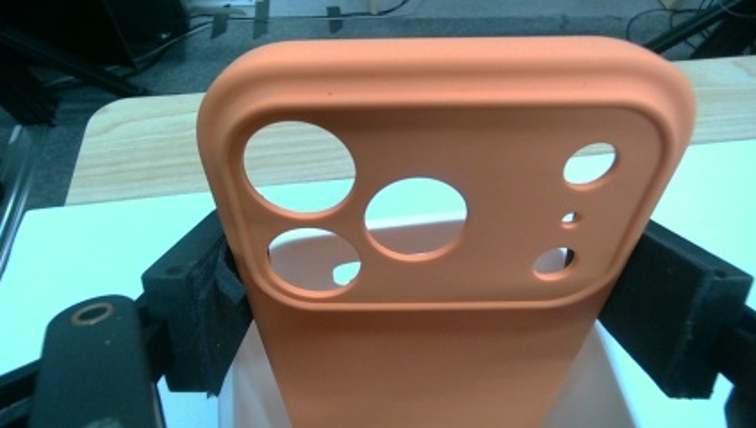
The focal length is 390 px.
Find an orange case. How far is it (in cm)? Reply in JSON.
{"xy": [439, 343], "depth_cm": 8.6}
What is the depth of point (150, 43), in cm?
124.3
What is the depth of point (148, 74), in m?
1.23
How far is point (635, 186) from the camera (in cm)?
6.4
